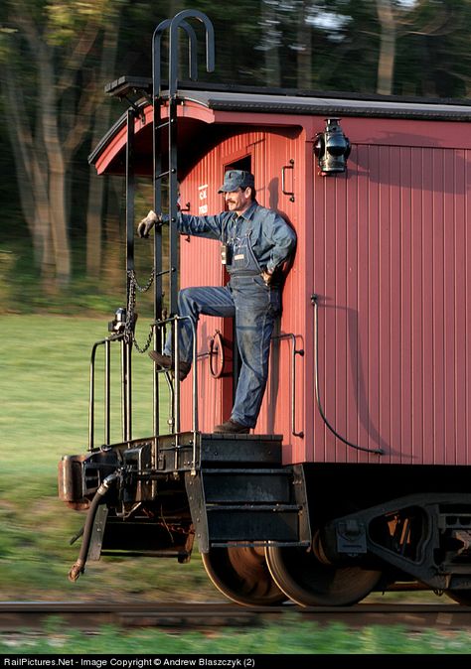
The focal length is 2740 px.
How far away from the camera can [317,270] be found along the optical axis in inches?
747

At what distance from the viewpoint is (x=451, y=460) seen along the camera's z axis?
1927 cm

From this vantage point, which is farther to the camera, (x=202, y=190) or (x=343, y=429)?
(x=202, y=190)

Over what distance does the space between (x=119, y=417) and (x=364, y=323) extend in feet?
70.0

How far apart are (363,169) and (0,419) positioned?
19.4m

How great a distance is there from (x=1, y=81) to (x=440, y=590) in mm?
52716

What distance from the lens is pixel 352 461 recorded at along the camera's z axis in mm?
18833

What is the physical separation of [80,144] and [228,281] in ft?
170

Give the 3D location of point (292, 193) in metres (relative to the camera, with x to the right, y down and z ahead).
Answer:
(0.40, -1.00, 19.41)

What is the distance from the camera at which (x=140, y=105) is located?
21.3 m

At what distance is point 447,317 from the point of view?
64.0 ft

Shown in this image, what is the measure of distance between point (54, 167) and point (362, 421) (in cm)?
4638

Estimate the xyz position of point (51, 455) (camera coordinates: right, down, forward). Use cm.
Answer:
(-225, 147, 3339)

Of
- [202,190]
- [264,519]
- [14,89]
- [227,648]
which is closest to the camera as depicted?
[227,648]

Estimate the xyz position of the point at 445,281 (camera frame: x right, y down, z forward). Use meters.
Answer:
(1.50, -0.38, 19.56)

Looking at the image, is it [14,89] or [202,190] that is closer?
[202,190]

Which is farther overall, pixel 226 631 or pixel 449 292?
pixel 449 292

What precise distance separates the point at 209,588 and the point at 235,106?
6.46 meters

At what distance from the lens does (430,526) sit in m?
19.7

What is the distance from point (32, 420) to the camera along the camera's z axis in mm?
38092

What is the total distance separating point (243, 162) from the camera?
869 inches

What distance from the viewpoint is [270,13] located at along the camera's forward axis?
69020 millimetres

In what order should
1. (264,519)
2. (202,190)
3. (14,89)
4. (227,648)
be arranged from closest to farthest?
1. (227,648)
2. (264,519)
3. (202,190)
4. (14,89)
